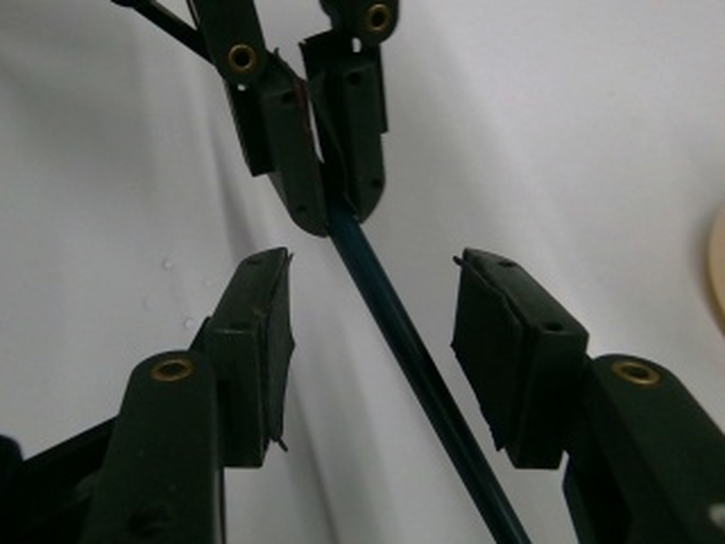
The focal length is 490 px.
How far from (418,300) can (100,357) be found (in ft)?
0.328

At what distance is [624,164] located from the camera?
207 mm

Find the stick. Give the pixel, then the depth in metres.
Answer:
[408, 341], 0.090 metres

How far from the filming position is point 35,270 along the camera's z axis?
149mm

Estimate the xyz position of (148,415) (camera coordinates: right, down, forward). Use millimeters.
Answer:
(-27, 18, 59)

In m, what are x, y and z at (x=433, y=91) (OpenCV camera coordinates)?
(0.030, -0.076, 0.211)

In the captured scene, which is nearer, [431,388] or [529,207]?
[431,388]

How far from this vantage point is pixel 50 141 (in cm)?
17.1

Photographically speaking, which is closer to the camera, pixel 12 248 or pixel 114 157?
pixel 12 248

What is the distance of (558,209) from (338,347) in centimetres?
10.1

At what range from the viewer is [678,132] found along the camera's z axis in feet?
0.722

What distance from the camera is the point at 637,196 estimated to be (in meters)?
0.200

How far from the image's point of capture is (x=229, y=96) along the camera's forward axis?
0.332 feet

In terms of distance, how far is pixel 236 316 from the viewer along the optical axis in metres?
0.075

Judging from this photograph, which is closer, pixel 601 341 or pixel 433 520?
pixel 433 520

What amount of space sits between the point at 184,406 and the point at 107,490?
0.014m

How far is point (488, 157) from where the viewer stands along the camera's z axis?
0.198 metres

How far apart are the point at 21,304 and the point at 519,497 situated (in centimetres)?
15.7
